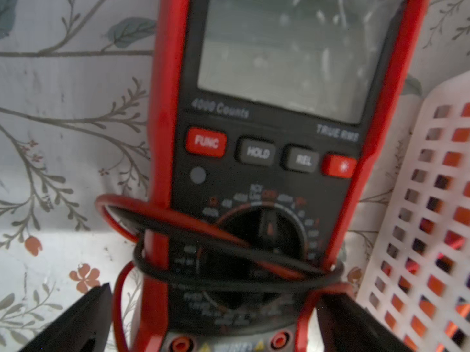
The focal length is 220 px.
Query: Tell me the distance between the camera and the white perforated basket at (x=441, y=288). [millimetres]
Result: approx. 95 millimetres
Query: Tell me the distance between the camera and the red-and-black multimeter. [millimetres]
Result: approx. 66 millimetres
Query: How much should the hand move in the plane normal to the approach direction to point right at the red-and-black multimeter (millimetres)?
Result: 21 millimetres right, 86 millimetres up
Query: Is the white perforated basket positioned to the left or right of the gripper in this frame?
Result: right
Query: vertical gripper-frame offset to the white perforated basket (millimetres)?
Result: 3 millimetres up
